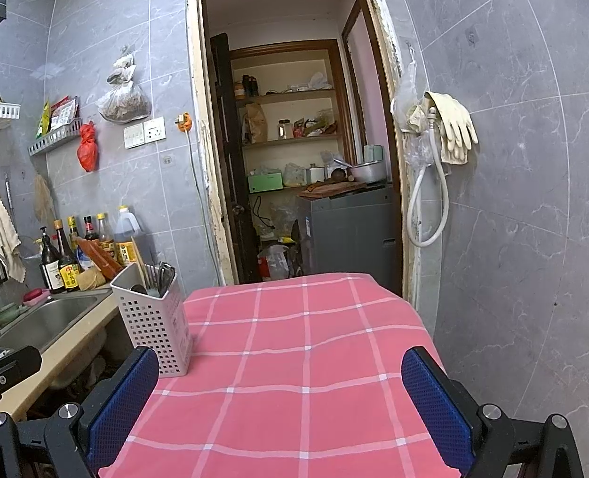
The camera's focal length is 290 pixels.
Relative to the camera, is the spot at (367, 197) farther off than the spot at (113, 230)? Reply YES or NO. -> YES
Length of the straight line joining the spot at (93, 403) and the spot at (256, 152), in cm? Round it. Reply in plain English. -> About 235 centimeters, straight-line.
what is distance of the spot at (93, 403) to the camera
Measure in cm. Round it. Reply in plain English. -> About 6 centimeters from the camera.
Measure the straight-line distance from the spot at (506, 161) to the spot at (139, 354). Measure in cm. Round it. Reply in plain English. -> 82 centimeters
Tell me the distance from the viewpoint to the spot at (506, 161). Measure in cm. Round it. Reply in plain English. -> Around 58 centimeters.
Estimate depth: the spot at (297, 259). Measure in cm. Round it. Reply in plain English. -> Close to 205 centimeters.
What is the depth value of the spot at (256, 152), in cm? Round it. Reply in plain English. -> The depth is 227 centimeters.
